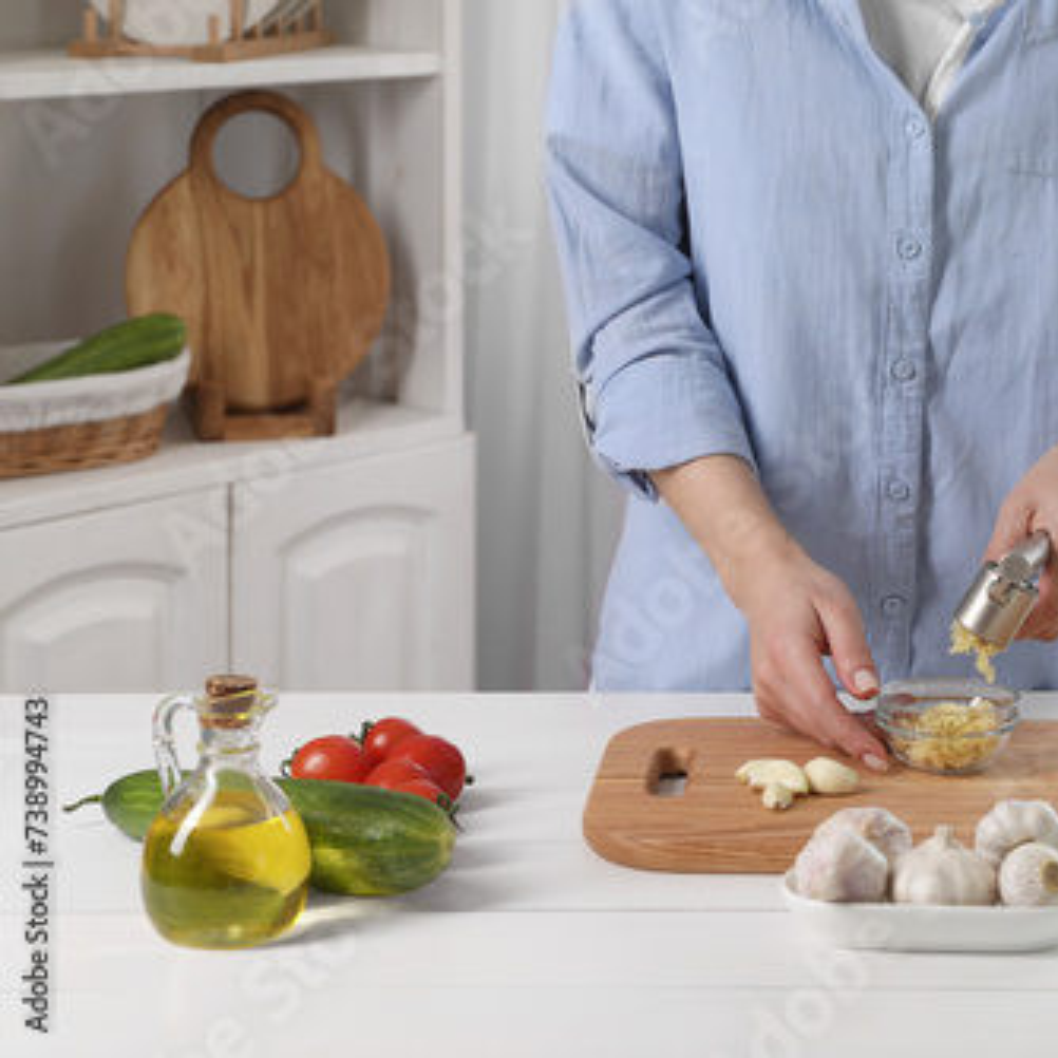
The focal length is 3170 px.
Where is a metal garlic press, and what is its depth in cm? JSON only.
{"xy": [1005, 593], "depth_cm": 165.5}
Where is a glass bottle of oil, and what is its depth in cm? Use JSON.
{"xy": [223, 828], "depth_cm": 144.3}
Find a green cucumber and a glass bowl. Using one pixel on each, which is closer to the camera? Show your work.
Green cucumber: at (334, 831), depth ≈ 152.0 cm
Glass bowl: at (945, 723), depth ≈ 167.4 cm
Depths: 152.0 < 167.4
Closer: green cucumber
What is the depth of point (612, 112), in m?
1.90
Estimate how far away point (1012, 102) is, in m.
1.83
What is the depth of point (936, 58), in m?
1.87
